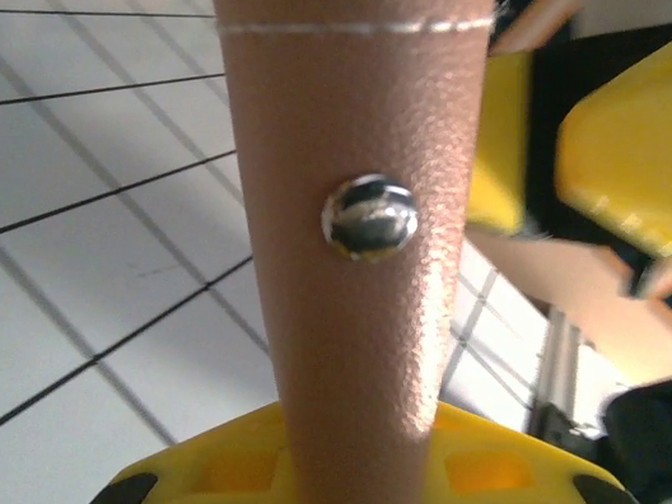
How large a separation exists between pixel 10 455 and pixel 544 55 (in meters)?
0.287

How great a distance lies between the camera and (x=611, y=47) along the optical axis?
0.150 metres

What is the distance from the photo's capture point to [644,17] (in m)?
0.150

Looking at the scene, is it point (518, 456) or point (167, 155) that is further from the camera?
point (167, 155)

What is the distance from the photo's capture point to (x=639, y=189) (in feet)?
0.299

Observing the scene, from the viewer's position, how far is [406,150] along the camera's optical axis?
3.5cm

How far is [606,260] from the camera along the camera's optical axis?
66.8cm

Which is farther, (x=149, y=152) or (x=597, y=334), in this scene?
(x=597, y=334)

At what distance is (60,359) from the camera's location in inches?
11.20

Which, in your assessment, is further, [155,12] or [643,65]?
[155,12]

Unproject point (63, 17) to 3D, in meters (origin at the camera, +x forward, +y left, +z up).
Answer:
(0.470, 0.257, 0.221)

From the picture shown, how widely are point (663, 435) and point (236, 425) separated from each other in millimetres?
405

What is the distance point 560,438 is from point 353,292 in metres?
0.554

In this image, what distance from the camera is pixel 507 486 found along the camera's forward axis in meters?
0.069

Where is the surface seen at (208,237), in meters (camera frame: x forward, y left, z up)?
(0.407, 0.103, 0.012)

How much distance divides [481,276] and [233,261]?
360 mm

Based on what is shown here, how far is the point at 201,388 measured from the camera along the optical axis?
0.323m

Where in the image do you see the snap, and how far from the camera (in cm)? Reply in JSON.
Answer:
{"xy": [371, 215], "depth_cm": 3.6}
